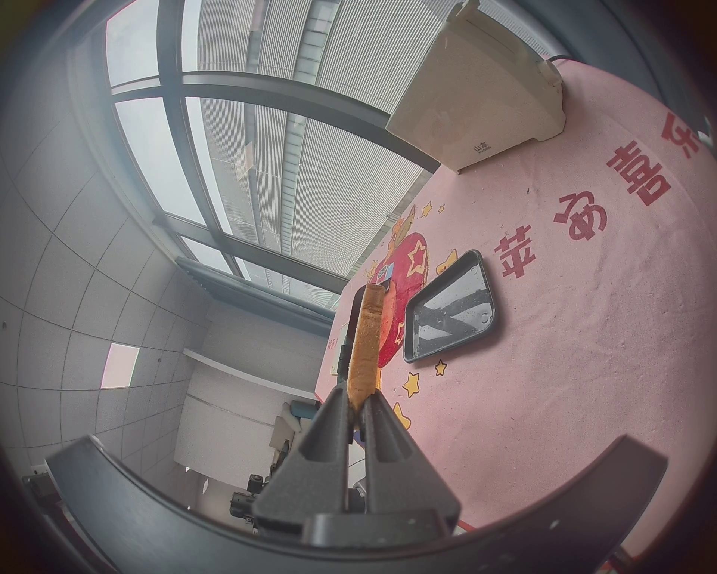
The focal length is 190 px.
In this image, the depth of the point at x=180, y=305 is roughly 2397 millimetres.
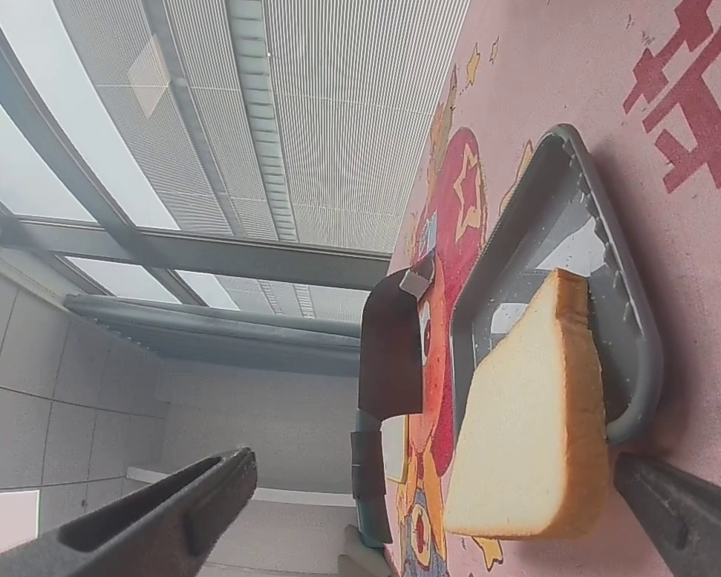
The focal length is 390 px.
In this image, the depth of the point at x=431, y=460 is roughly 311 millimetres.
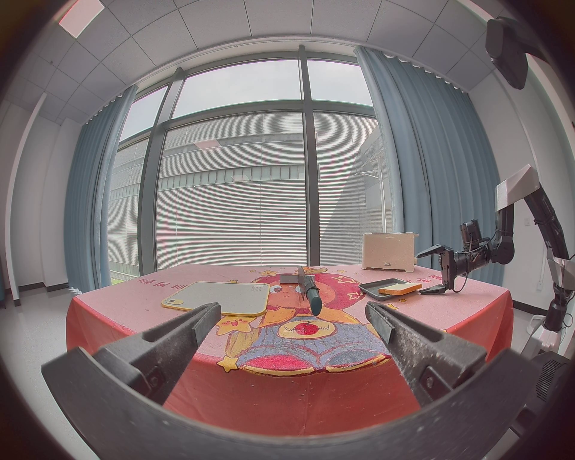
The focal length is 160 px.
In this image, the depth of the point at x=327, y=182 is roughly 1041 millimetres.
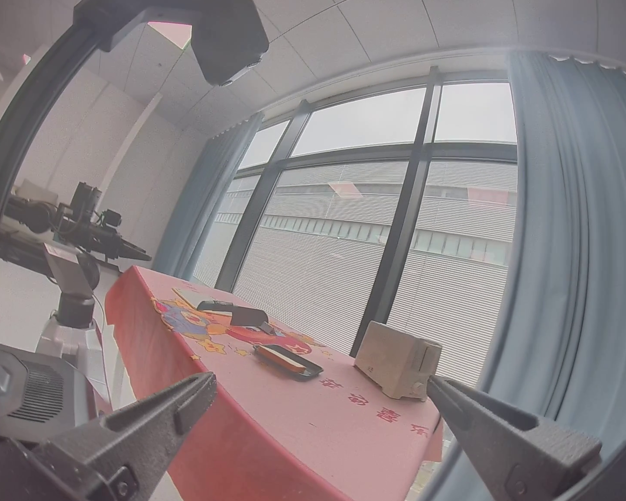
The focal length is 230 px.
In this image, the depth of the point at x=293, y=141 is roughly 2302 millimetres.
